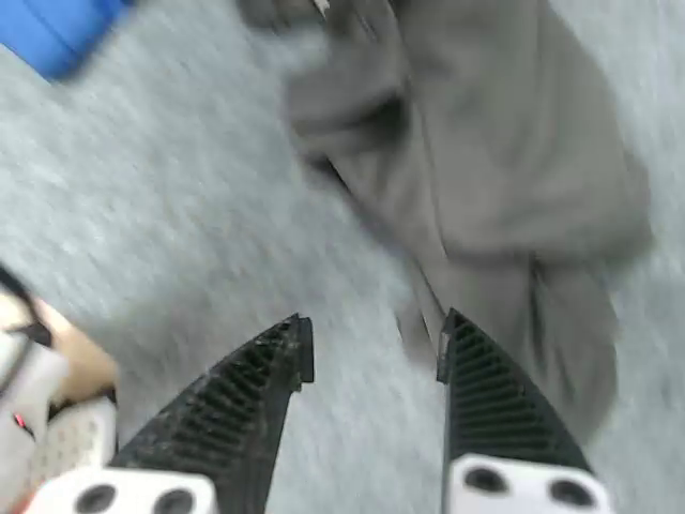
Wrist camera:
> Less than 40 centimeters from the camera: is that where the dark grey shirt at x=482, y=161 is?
Yes
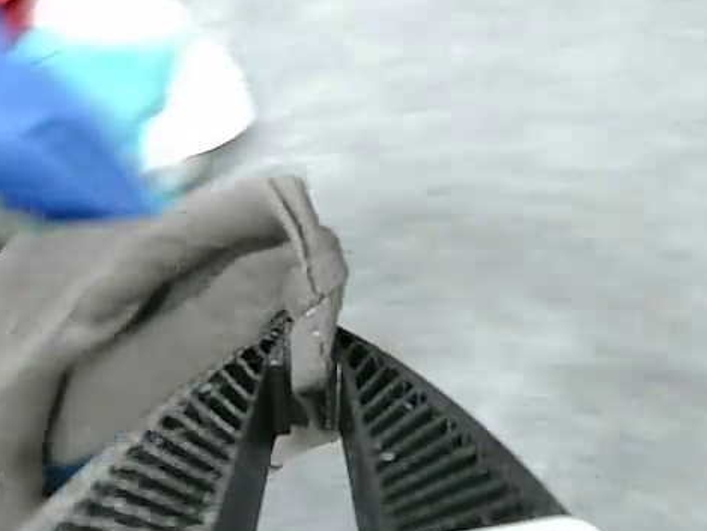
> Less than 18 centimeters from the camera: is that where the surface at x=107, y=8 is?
No
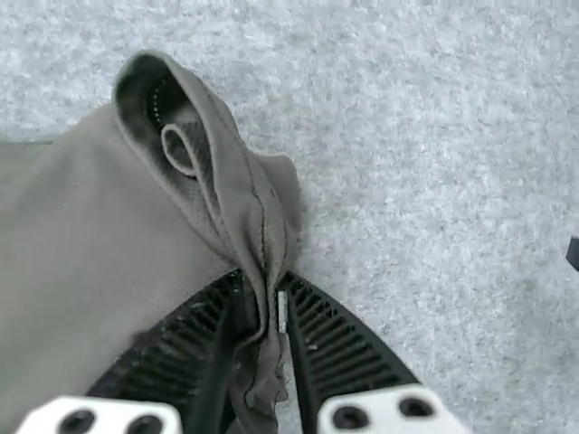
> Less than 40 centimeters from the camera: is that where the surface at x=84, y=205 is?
Yes
